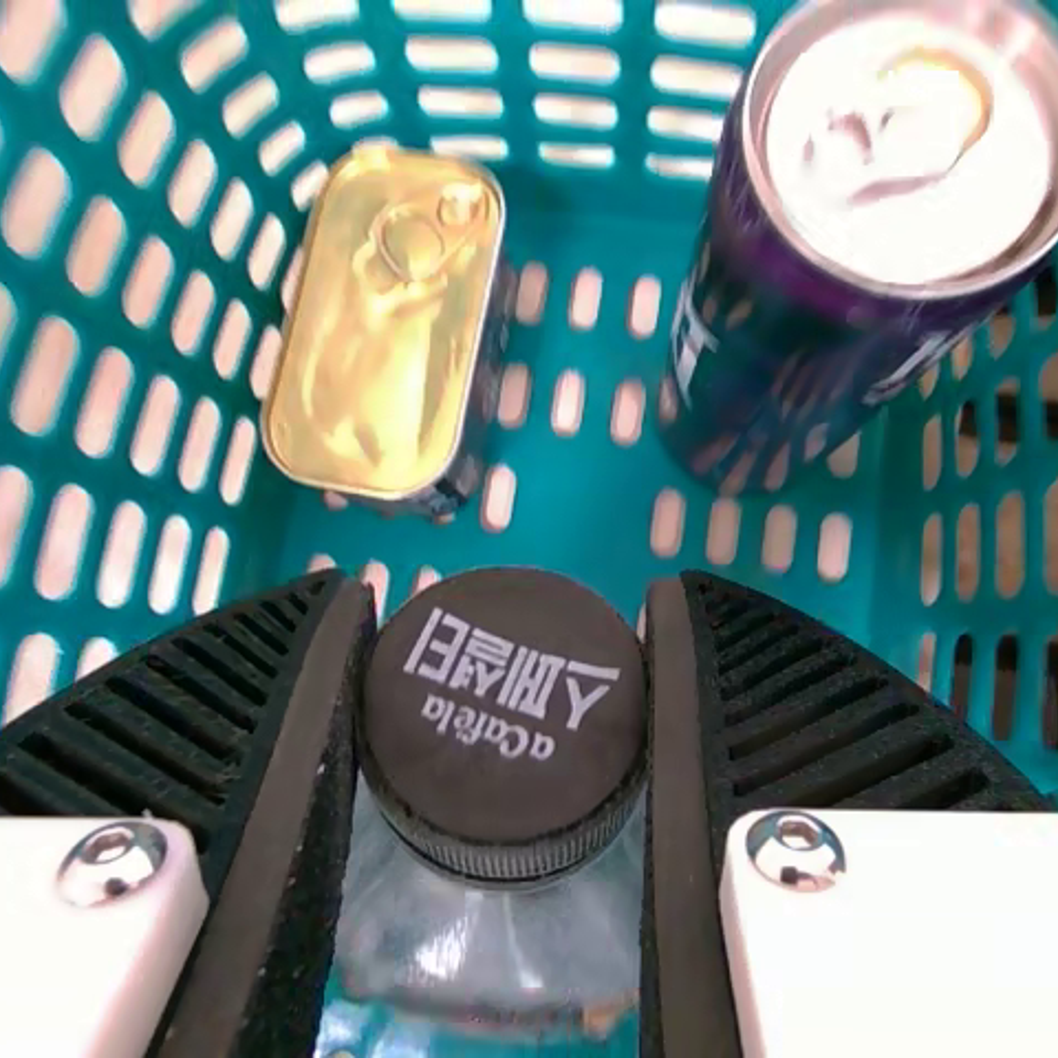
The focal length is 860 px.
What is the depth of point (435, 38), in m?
0.23
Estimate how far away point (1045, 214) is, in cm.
13.3
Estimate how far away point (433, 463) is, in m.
0.23
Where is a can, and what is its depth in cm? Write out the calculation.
Location: (907, 166)
Opposite edges: (732, 106), (964, 338)
Apparent size = sqrt((964 - 732)^2 + (338 - 106)^2) = 328 px
Physical size ≈ 5.4 cm
Depth = focal length * physical size / apparent size = 860 * 5.4 / 328 = 14.2 cm
